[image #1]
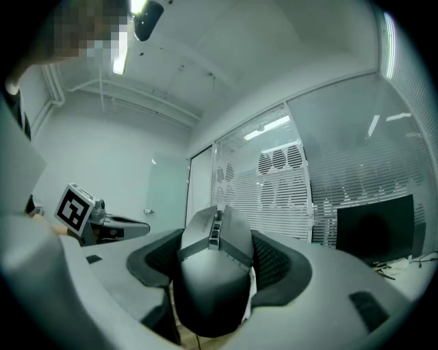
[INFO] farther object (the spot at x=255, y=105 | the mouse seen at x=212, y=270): spot at x=255, y=105
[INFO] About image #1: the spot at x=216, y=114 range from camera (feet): 6
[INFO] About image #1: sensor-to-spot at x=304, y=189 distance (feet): 2
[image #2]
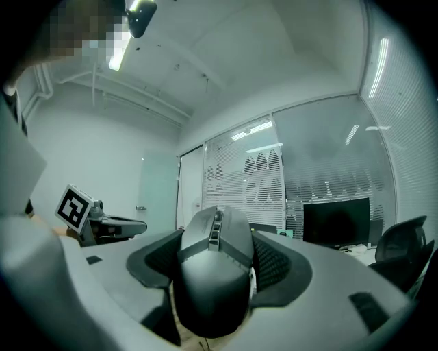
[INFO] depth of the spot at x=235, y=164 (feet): 5
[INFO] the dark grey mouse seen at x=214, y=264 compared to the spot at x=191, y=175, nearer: dark grey mouse seen at x=214, y=264
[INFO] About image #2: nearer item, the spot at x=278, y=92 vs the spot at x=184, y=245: spot at x=184, y=245
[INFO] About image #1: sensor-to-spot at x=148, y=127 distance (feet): 6
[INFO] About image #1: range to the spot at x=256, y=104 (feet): 4
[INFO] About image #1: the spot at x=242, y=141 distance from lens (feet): 4
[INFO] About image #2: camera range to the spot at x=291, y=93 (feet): 3
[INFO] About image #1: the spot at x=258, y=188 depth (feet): 3
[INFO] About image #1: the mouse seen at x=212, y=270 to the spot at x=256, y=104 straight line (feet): 5
